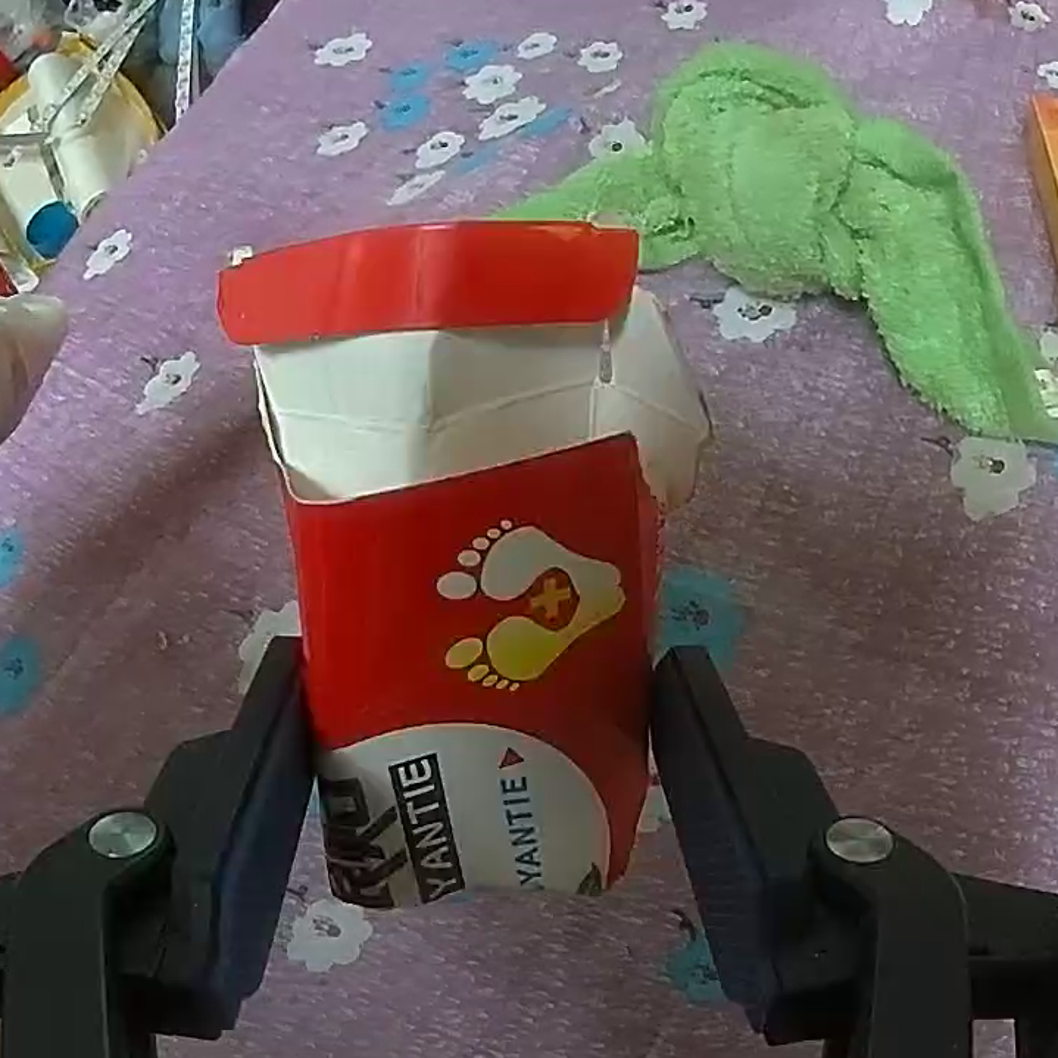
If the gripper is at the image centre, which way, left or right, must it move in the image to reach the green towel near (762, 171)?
right
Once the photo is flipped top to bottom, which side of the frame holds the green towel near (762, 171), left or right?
right
